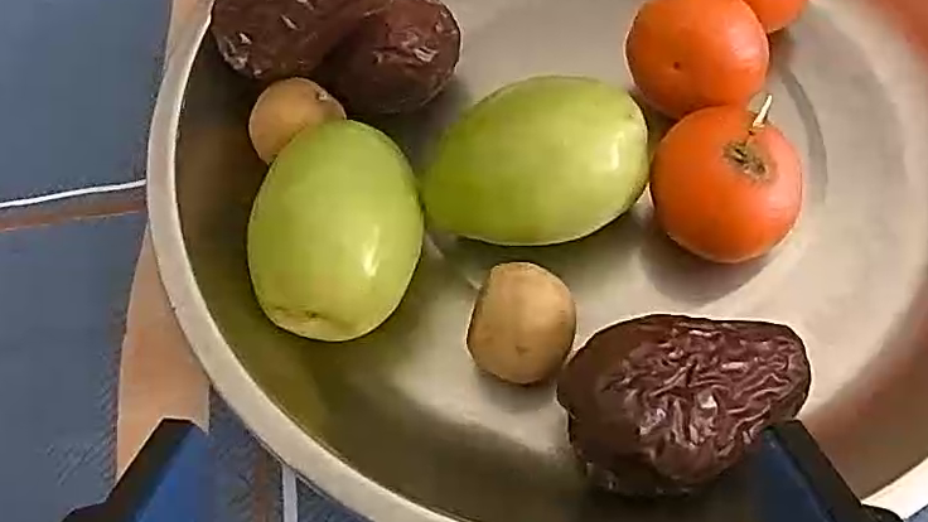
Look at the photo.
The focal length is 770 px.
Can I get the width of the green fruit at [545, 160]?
47 mm

